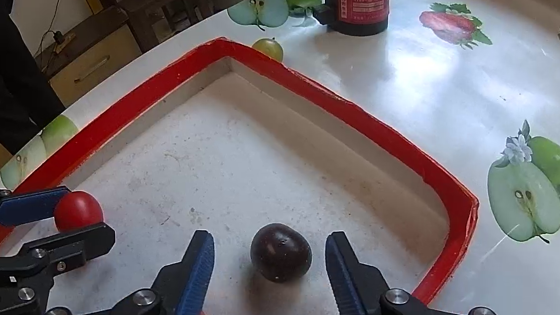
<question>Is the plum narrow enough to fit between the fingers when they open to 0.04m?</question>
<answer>yes</answer>
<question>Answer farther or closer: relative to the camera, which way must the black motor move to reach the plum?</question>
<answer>closer</answer>
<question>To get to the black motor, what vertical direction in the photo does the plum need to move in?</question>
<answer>up</answer>
